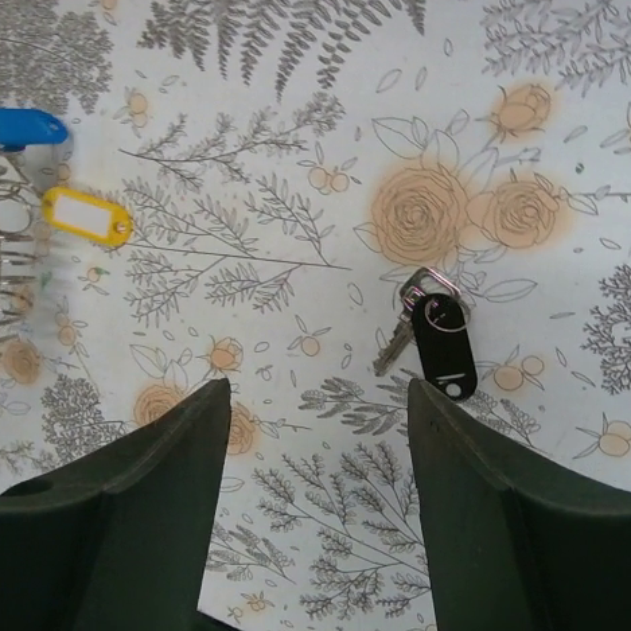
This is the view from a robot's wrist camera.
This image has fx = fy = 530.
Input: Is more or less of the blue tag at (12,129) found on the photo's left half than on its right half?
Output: more
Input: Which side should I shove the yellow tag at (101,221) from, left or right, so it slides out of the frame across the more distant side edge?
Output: left
